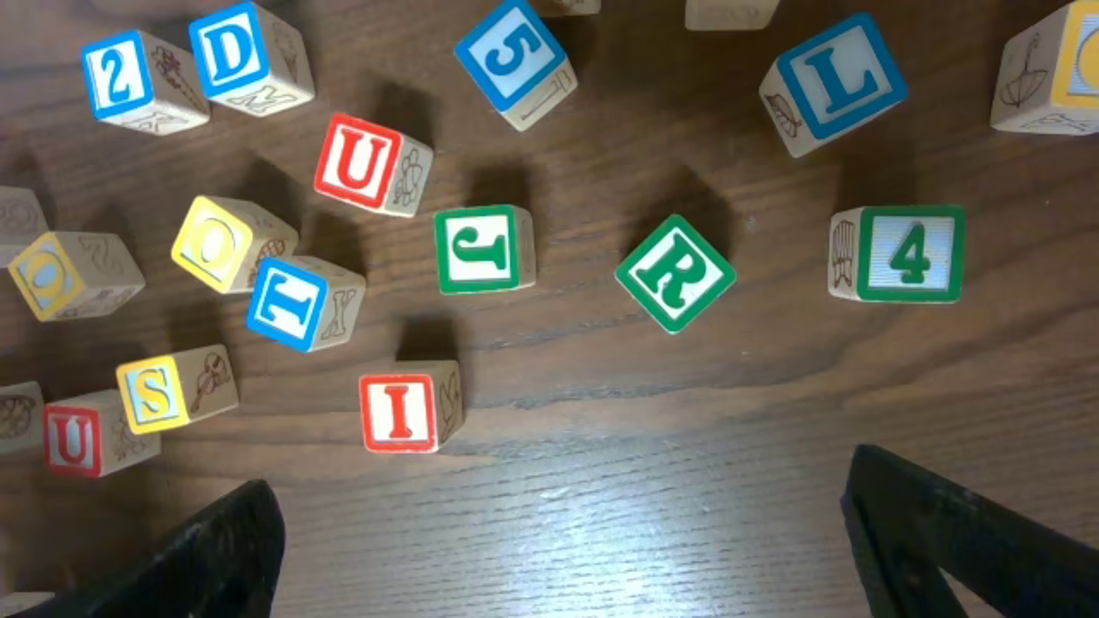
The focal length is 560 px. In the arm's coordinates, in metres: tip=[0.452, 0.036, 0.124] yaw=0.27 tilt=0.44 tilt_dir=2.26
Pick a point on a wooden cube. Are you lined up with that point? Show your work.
Wooden cube: at (409, 397)
Where the gripper would land: (606, 385)
Offset right in the image ≈ -0.070 m
Offset up in the image ≈ -0.002 m
Image right, in the arm's axes = (cos(yaw), sin(yaw)) = (cos(0.27), sin(0.27)) = (0.964, 0.267)
Image up, in the arm's axes = (-sin(yaw), cos(yaw)) = (-0.267, 0.964)
Move = offset right × image right + offset up × image up = -0.070 × (0.964, 0.267) + (-0.002) × (-0.267, 0.964) = (-0.067, -0.021) m
Target = tip + move = (0.452, 0.036) + (-0.067, -0.021) = (0.385, 0.015) m
Length of the move = √((-0.067)² + (-0.021)²) = 0.070 m
Lined up (within 0.02 m)? 0.070 ≥ 0.02, so no
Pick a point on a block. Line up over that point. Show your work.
Block: at (833, 83)
Where the gripper would land: (606, 385)
Offset right in the image ≈ 0.072 m
Offset up in the image ≈ 0.103 m
Image right, in the arm's axes = (cos(yaw), sin(yaw)) = (cos(0.27), sin(0.27)) = (0.964, 0.267)
Image up, in the arm's axes = (-sin(yaw), cos(yaw)) = (-0.267, 0.964)
Move = offset right × image right + offset up × image up = 0.072 × (0.964, 0.267) + 0.103 × (-0.267, 0.964) = (0.042, 0.119) m
Target = tip + move = (0.452, 0.036) + (0.042, 0.119) = (0.494, 0.155) m
Length of the move = √(0.042² + 0.119²) = 0.126 m
Lined up before moving (within 0.02 m)? 0.126 ≥ 0.02, so no
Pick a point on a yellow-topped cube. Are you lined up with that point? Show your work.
Yellow-topped cube: at (234, 234)
Where the gripper would land: (606, 385)
Offset right in the image ≈ -0.142 m
Offset up in the image ≈ 0.059 m
Image right, in the arm's axes = (cos(yaw), sin(yaw)) = (cos(0.27), sin(0.27)) = (0.964, 0.267)
Image up, in the arm's axes = (-sin(yaw), cos(yaw)) = (-0.267, 0.964)
Move = offset right × image right + offset up × image up = -0.142 × (0.964, 0.267) + 0.059 × (-0.267, 0.964) = (-0.153, 0.019) m
Target = tip + move = (0.452, 0.036) + (-0.153, 0.019) = (0.299, 0.055) m
Length of the move = √((-0.153)² + 0.019²) = 0.154 m
Lined up (within 0.02 m)? 0.154 ≥ 0.02, so no
